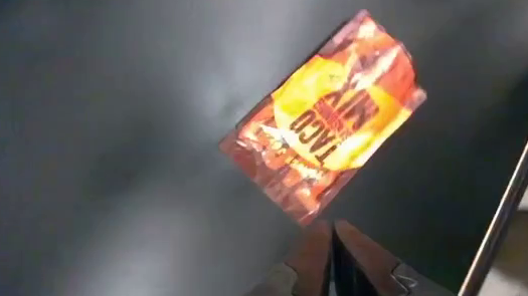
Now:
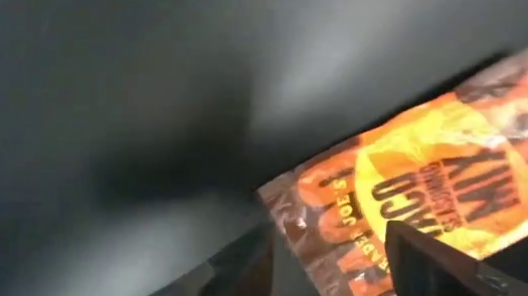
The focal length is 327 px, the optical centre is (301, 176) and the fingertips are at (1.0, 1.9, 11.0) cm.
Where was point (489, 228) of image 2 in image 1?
[368, 131]
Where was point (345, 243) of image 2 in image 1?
[284, 167]
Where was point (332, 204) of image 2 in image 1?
[267, 143]
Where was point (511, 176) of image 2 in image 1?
[368, 94]
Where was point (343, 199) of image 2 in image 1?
[273, 138]
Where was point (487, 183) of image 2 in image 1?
[356, 103]
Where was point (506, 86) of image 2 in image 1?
[348, 43]
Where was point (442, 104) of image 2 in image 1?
[313, 63]
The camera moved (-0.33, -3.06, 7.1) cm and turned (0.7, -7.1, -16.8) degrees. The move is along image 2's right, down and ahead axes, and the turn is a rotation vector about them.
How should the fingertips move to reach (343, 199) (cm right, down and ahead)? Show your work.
Match in image 1: (273, 138)
Lens distortion: small
With the camera's turn undone = (273, 138) rotated by (-0.7, 7.1, 16.8) degrees = (325, 141)
Disparity in y = 141 − 199 = -58 px
Pixels from centre = 141 − 176 = -35 px
Depth = (focal length × move down − pixels from centre × move ahead) ÷ disparity = (327 × (-3.06) − (-35) × 7.1) ÷ (-58) = (-1000.62 − (-248.5)) ÷ (-58) = -752.12 ÷ (-58) = 13.0 cm
Right of the camera = (x − centre x) × depth ÷ focal length = (343 − 301) × 13.0 ÷ 327 = 1.7 cm
Down from the camera = (y − centre y) × depth ÷ focal length = (199 − 176) × 13.0 ÷ 327 = 0.9 cm
From the fingertips = (right, down, depth) − fingertips = (1.7, 0.9, 13.0) − (1.0, 1.9, 11.0) = (0.7, -1.0, 2.0) cm
Would the fingertips close on that exact spot? no
